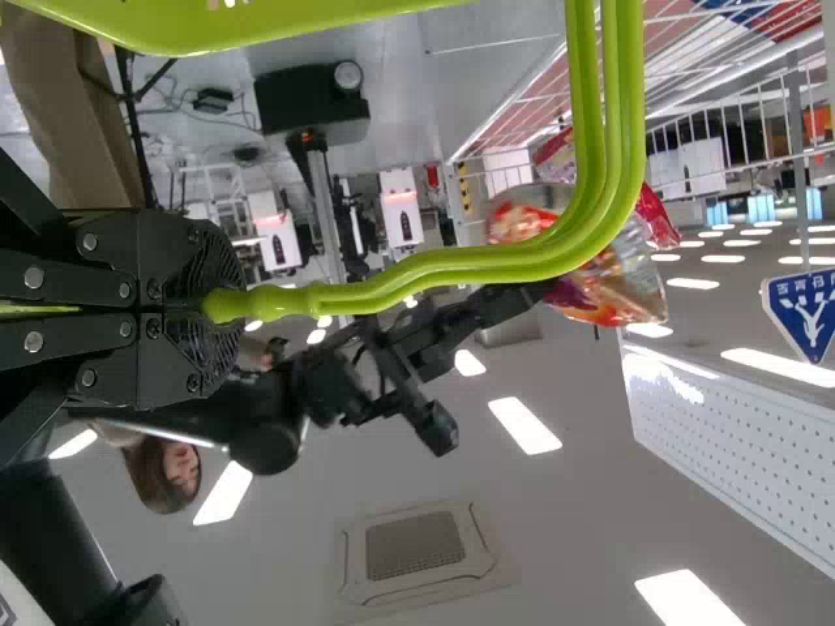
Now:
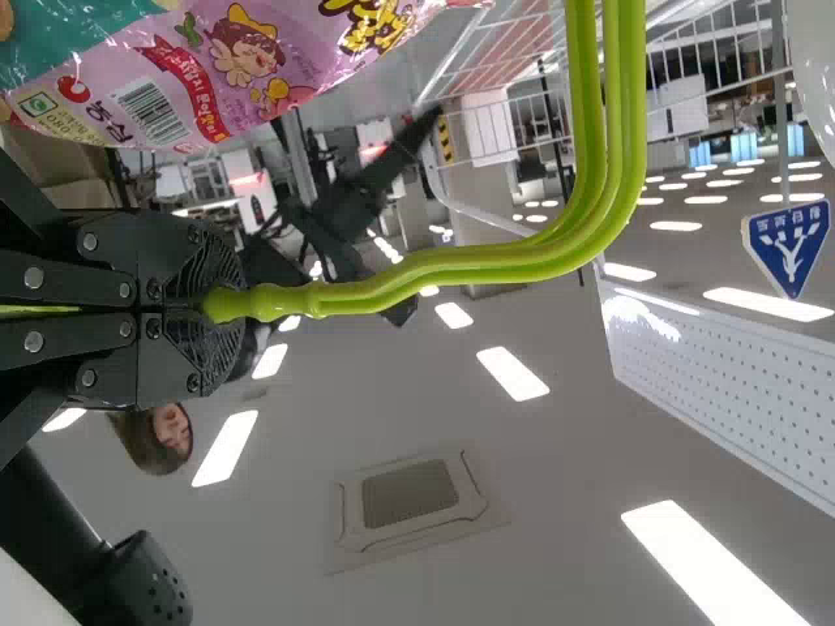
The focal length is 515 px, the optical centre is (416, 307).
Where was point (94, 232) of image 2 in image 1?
on the gripper
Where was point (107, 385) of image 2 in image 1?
on the gripper
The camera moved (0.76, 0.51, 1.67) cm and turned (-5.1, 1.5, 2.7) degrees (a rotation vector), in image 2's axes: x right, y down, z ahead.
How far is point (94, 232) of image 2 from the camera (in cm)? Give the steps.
In image 1: it moves with the camera, so can't triangulate
Depth ≈ 12.6 cm
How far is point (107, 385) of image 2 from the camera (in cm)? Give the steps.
In image 1: it moves with the camera, so can't triangulate
Depth ≈ 13.2 cm
